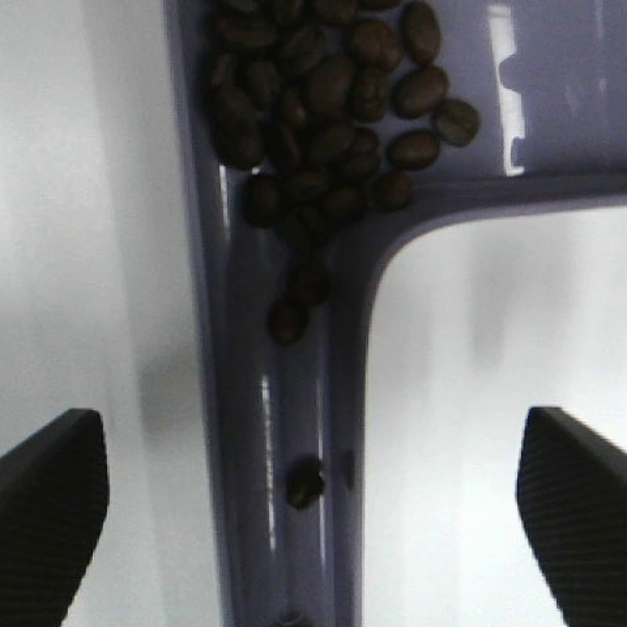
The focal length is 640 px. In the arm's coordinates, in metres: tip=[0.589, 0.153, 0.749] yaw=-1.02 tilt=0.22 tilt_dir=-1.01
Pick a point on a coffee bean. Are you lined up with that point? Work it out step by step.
Coffee bean: pixel (329, 105)
Going straight down, the gripper lands at: (279, 369)
Offset right in the image ≈ 0.011 m
Offset up in the image ≈ 0.060 m
Image right, in the arm's axes = (cos(yaw), sin(yaw)) = (cos(-1.02), sin(-1.02)) = (0.523, -0.852)
Image up, in the arm's axes = (-sin(yaw), cos(yaw)) = (0.852, 0.523)
Move = offset right × image right + offset up × image up = 0.011 × (0.523, -0.852) + 0.060 × (0.852, 0.523) = (0.057, 0.022) m
New position = tip + move = (0.589, 0.153) + (0.057, 0.022) = (0.646, 0.175) m
Distance to move = √(0.057² + 0.022²) = 0.061 m
Lined up (within 0.02 m)? 0.061 ≥ 0.02, so no
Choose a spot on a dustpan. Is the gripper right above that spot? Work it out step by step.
Dustpan: pixel (290, 261)
Going straight down, the gripper lands at: (279, 369)
Offset right in the image ≈ 0.003 m
Offset up in the image ≈ 0.026 m
Image right, in the arm's axes = (cos(yaw), sin(yaw)) = (cos(-1.02), sin(-1.02)) = (0.523, -0.852)
Image up, in the arm's axes = (-sin(yaw), cos(yaw)) = (0.852, 0.523)
Move = offset right × image right + offset up × image up = 0.003 × (0.523, -0.852) + 0.026 × (0.852, 0.523) = (0.024, 0.011) m
New position = tip + move = (0.589, 0.153) + (0.024, 0.011) = (0.613, 0.164) m
Distance to move = √(0.024² + 0.011²) = 0.026 m
Lined up (within 0.02 m)? 0.026 ≥ 0.02, so no
